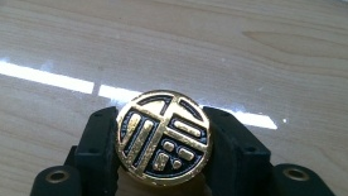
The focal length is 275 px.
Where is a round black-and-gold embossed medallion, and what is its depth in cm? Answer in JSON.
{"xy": [163, 138], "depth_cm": 8.6}
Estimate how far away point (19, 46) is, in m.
0.140
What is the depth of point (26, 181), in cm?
11.4
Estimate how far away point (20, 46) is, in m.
0.140
